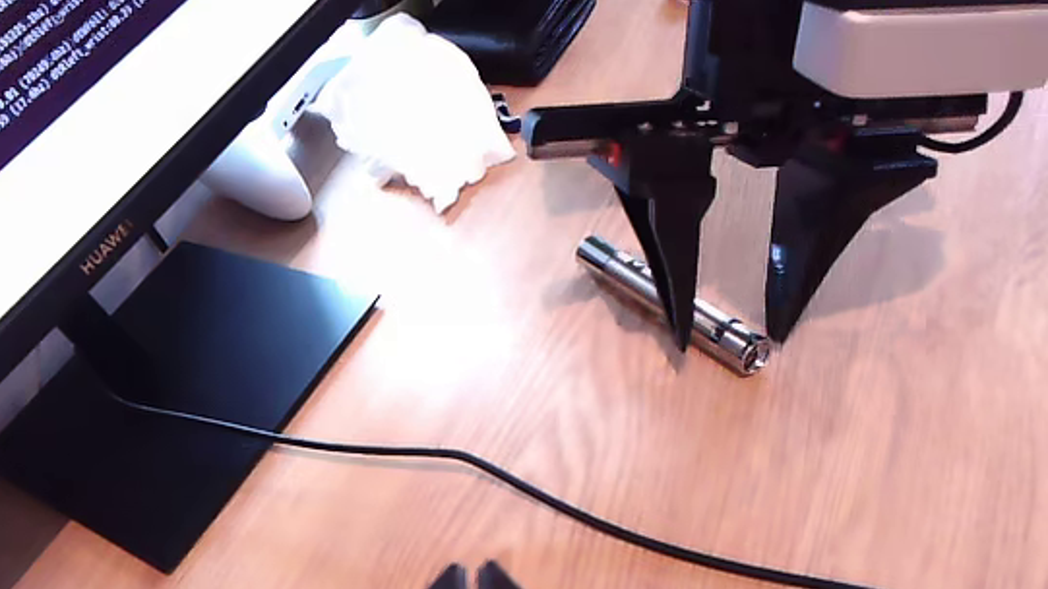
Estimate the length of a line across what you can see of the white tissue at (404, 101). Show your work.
Physical size ≈ 10.4 cm
Opposite edges: (356, 53), (480, 176)
Size in the image = √((480 − 356)² + (176 − 53)²) = 175 px
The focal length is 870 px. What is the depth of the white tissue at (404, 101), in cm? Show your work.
Depth = focal length × physical size ÷ size in the image = 870 × 10.4 ÷ 175 = 51.7 cm
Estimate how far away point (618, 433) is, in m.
0.374
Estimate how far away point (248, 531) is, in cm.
41.4
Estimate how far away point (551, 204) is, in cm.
48.7
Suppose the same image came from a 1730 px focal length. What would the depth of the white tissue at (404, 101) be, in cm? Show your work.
Depth = focal length × physical size ÷ size in the image = 1730 × 10.4 ÷ 175 = 102.8 cm
